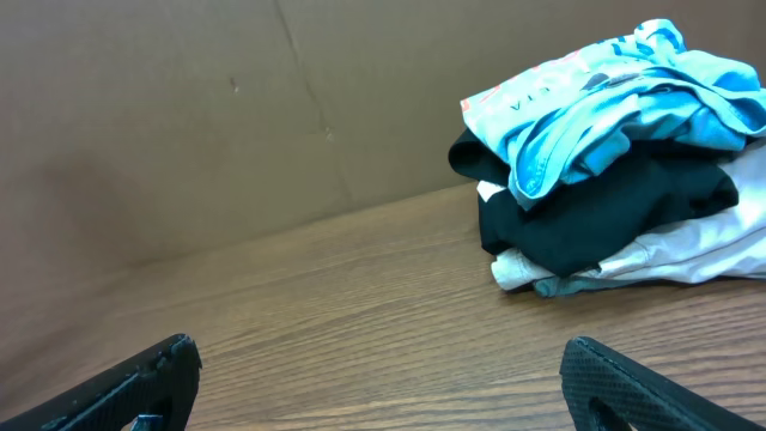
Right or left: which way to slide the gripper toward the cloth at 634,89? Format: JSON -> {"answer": "right"}
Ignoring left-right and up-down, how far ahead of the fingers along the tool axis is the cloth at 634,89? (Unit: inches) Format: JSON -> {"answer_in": 9.5}
